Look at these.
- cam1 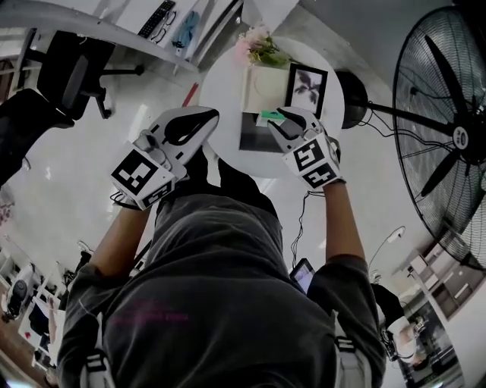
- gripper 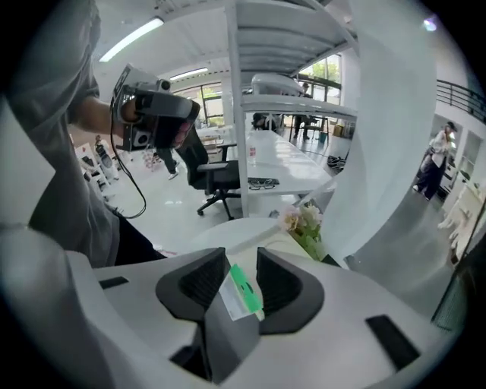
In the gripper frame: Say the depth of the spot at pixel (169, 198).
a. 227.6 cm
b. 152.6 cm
b. 152.6 cm
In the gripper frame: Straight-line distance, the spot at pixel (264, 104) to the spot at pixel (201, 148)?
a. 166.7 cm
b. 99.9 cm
b. 99.9 cm
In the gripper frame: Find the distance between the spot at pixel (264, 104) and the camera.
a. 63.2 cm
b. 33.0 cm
b. 33.0 cm
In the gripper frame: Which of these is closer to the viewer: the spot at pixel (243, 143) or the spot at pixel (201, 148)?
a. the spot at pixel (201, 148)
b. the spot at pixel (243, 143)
b. the spot at pixel (243, 143)
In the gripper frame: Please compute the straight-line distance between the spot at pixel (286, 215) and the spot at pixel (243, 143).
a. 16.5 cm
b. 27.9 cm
b. 27.9 cm
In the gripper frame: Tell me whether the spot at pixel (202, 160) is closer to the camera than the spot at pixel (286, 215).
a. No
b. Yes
a. No
